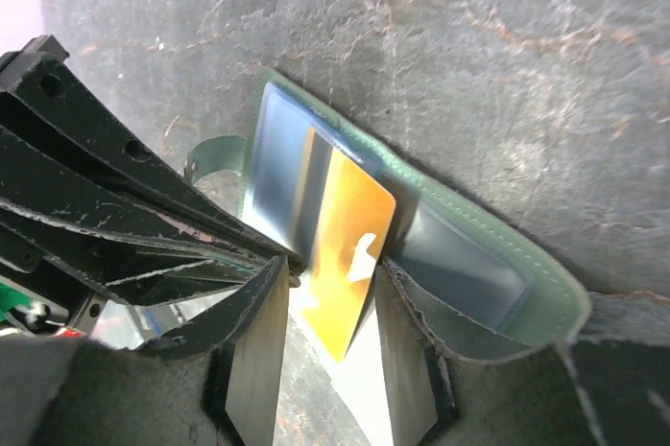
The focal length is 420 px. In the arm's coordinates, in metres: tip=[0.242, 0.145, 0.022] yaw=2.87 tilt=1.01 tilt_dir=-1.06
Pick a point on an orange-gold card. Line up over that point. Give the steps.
Orange-gold card: at (356, 213)
Going straight down, the gripper lands at: (354, 256)
Offset right in the picture ~ 0.001 m
Offset up in the picture ~ 0.017 m
Picture right, in the arm's axes = (cos(yaw), sin(yaw)) = (cos(2.87), sin(2.87)) = (-0.963, 0.268)
Picture up, in the arm's axes = (-sin(yaw), cos(yaw)) = (-0.268, -0.963)
Move = offset right * picture right + offset up * picture up = 0.001 * (-0.963, 0.268) + 0.017 * (-0.268, -0.963) = (-0.006, -0.016) m
Target = tip + move = (0.242, 0.145) + (-0.006, -0.016) = (0.236, 0.129) m
Distance to move = sqrt((-0.006)**2 + (-0.016)**2) = 0.017 m
Already lined up (within 0.02 m)? 0.017 < 0.02, so yes
